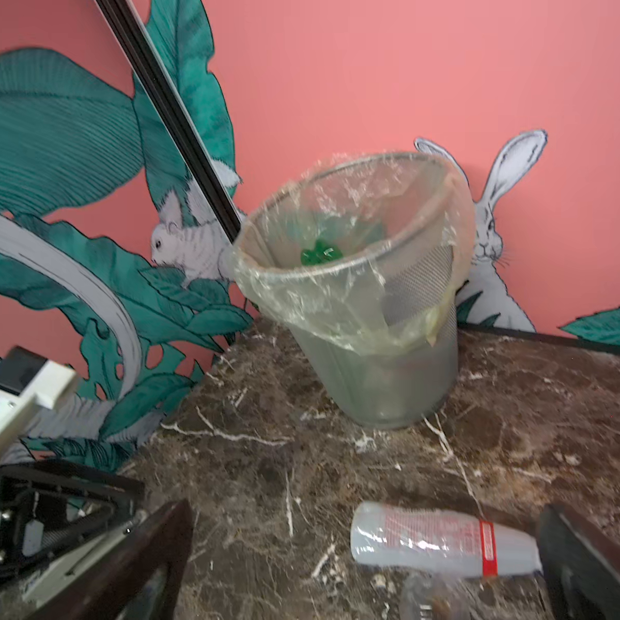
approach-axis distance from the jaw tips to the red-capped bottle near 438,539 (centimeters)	15.4
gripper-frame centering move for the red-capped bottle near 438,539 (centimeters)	right by 7.9 / down by 24.7
